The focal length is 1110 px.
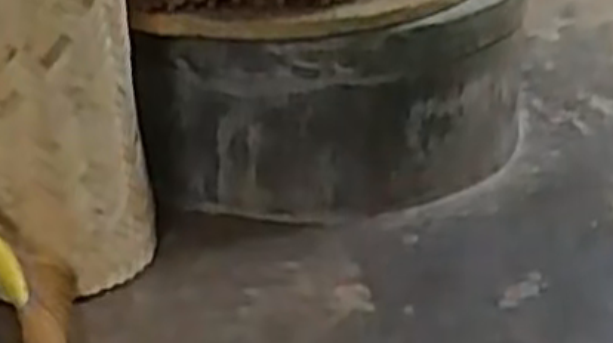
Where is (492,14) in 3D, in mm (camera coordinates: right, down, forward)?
(368, -313, 2195)

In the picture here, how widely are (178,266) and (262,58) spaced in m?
0.41

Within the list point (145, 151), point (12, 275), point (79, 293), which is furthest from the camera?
point (145, 151)

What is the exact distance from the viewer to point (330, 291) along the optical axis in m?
1.95

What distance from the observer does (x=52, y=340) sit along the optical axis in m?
1.68

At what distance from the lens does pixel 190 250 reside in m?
2.10

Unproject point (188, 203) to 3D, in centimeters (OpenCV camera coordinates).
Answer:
(-23.1, 6.2, 216.7)

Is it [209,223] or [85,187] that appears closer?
[85,187]

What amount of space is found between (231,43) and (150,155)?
30.8cm

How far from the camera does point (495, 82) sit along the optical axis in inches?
83.78

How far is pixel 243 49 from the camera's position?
1.98 m

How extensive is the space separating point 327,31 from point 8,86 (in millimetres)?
604

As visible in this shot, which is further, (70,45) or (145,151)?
(145,151)

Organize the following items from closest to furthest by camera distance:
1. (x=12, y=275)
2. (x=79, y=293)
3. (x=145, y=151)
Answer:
(x=12, y=275) < (x=79, y=293) < (x=145, y=151)

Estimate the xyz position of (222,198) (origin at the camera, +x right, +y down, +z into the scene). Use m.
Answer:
(-0.163, 0.053, 2.145)

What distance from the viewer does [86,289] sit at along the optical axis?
1.88 metres

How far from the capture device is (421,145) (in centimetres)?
211.6

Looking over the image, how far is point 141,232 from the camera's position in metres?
1.97

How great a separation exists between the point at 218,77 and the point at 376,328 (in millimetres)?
551

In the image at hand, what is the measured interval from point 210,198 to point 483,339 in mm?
655

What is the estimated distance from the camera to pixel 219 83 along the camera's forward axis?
2016 millimetres

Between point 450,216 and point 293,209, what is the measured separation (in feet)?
1.06
